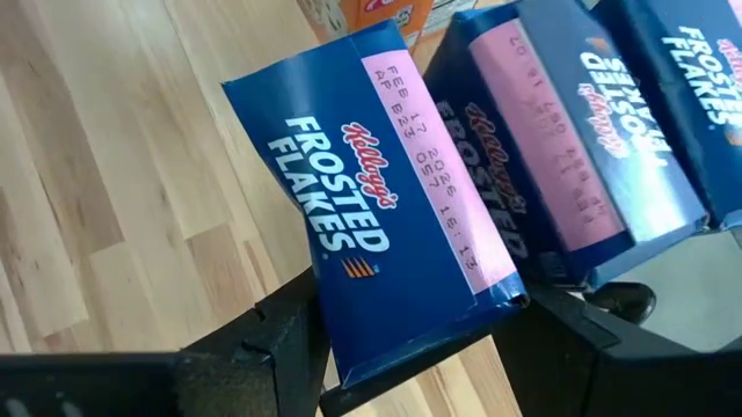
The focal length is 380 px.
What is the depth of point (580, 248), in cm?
8.3
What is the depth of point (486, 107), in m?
0.092
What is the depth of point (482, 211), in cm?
7.8
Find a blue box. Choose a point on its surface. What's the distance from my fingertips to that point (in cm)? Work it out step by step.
Where the fingertips would meet: pixel (415, 272), depth ≈ 10.9 cm
Blue box: pixel (415, 272), depth ≈ 7.4 cm
Forward = object depth − fingertip depth = 7.4 − 10.9 = -3.5 cm
Right of the fingertips ≈ -0.3 cm
Down from the fingertips ≈ -0.6 cm
Straight-line distance = √(forward² + right² + down²) = √((-3.5)² + (-0.3)² + (-0.6)²) = 3.6 cm
